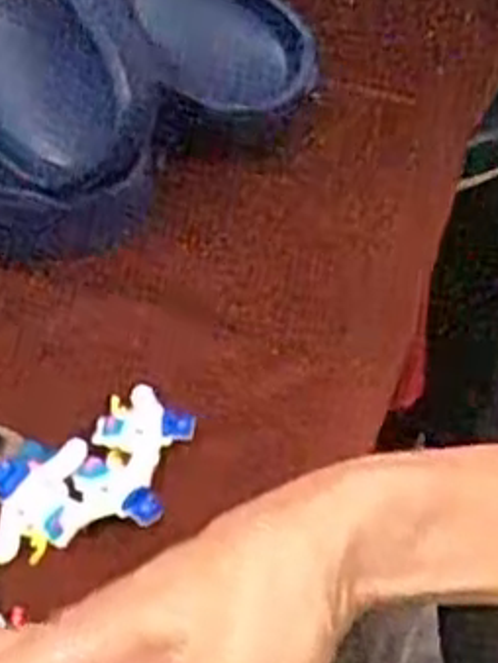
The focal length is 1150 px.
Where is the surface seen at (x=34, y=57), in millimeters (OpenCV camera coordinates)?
(-111, -141, 577)

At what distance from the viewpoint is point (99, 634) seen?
0.317 m

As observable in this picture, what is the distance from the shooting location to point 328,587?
325mm

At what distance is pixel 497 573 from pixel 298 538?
7.0cm

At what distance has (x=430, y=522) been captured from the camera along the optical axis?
1.127 feet

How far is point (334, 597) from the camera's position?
12.84 inches

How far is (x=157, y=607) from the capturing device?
1.043 feet

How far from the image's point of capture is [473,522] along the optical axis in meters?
0.351

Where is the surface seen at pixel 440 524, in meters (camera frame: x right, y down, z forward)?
(0.055, 0.055, 0.345)

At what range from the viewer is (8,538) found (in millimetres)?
477

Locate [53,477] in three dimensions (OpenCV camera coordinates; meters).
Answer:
(-0.083, 0.062, 0.492)

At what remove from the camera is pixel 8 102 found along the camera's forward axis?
1.925ft

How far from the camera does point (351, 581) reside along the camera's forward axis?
0.333m
